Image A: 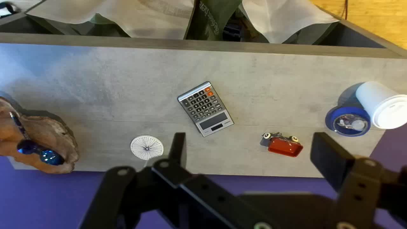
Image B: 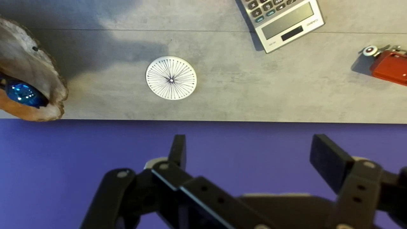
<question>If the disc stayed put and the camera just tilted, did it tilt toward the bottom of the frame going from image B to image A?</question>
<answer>no</answer>
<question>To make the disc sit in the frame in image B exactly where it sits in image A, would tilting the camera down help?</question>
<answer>no</answer>
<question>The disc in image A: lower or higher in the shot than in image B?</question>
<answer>lower</answer>
